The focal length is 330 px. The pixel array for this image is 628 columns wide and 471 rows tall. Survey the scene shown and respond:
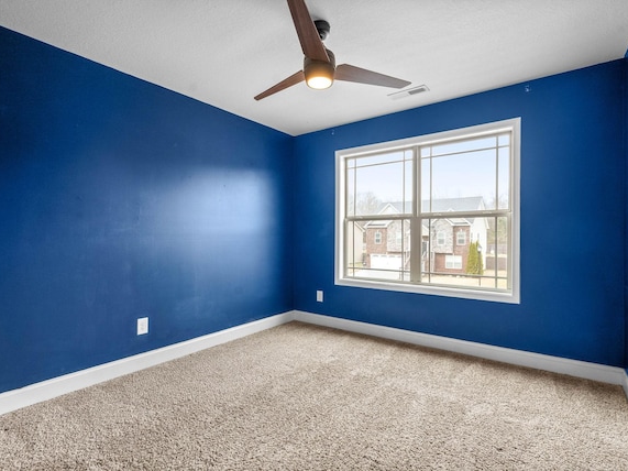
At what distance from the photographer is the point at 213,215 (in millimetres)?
3496

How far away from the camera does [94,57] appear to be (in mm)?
2530

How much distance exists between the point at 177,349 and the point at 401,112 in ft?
10.9

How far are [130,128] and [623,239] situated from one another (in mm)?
4025

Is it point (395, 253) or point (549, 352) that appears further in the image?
point (395, 253)

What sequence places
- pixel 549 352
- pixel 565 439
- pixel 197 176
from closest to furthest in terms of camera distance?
pixel 565 439
pixel 549 352
pixel 197 176

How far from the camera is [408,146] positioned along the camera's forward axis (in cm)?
364

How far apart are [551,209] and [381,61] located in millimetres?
1876

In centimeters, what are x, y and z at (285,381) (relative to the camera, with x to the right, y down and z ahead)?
(-22, 114, 259)

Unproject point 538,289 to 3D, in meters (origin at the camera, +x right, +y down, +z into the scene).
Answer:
(1.93, 0.47, 2.83)

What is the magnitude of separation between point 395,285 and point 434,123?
1758mm

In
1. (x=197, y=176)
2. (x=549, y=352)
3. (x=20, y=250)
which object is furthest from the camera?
(x=197, y=176)

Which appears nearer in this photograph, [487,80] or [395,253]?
[487,80]

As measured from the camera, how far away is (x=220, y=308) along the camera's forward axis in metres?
3.53

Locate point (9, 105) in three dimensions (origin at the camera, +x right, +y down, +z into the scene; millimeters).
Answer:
(-2004, -858, 2184)

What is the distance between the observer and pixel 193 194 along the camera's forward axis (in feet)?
10.8

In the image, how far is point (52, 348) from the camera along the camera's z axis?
7.71 ft

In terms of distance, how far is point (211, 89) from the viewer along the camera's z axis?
3102 mm

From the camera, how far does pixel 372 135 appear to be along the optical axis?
384 cm

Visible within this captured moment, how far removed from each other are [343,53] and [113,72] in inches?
73.4

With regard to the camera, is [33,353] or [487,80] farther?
[487,80]

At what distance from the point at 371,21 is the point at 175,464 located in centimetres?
274

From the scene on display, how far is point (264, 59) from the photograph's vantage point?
2.55m
